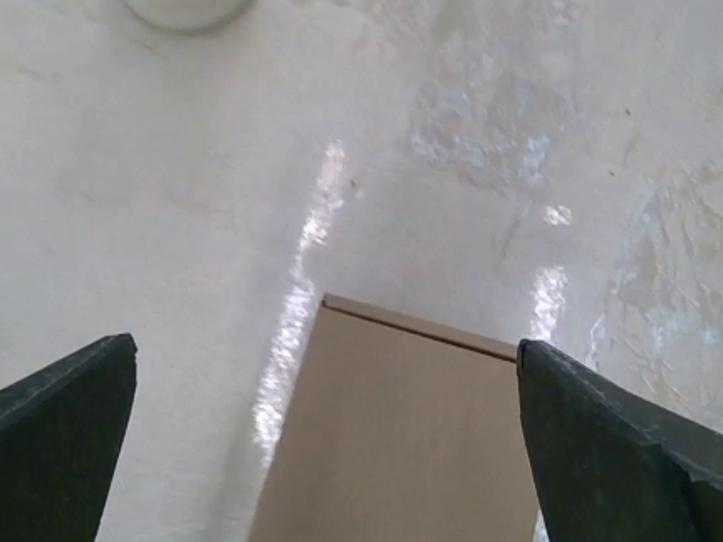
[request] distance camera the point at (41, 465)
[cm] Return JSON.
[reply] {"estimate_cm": 10.4}
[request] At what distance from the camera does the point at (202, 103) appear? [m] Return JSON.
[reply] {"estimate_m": 0.344}
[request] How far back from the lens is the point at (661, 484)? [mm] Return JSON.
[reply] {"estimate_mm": 80}
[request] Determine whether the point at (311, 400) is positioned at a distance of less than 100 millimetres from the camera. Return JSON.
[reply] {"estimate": false}
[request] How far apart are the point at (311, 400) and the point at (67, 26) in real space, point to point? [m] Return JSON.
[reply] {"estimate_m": 0.252}
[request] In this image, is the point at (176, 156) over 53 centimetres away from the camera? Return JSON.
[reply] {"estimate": false}
